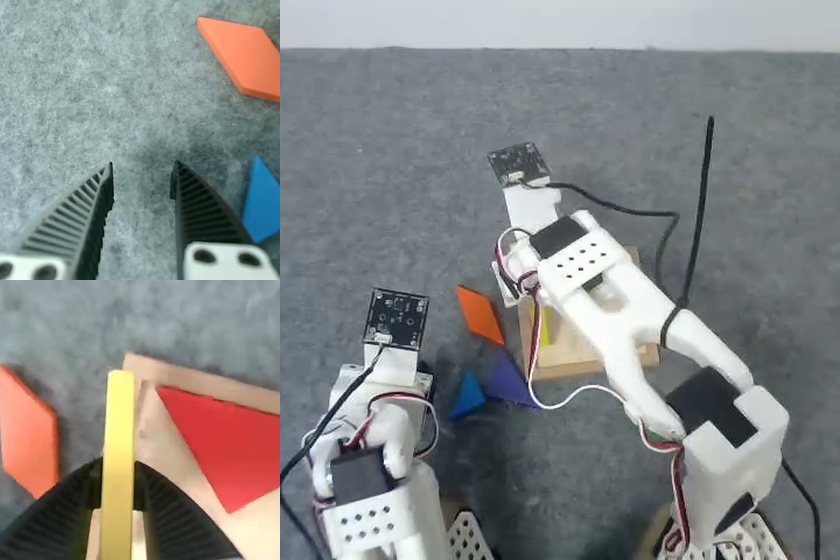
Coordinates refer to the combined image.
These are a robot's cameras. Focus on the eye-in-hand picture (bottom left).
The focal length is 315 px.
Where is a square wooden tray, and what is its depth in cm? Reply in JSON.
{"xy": [151, 371], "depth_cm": 14.0}
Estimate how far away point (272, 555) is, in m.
0.16
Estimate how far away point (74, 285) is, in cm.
14.5
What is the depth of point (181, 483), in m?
0.15
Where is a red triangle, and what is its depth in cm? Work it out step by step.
Position in the image: (239, 447)
Edge pixels: (233, 512), (260, 411)
Size in pixels = sqrt((260 - 233)**2 + (512 - 411)**2) = 105 px
Real size ~ 4.8 cm
Depth = focal length * real size / size in pixels = 315 * 4.8 / 105 = 14.4 cm
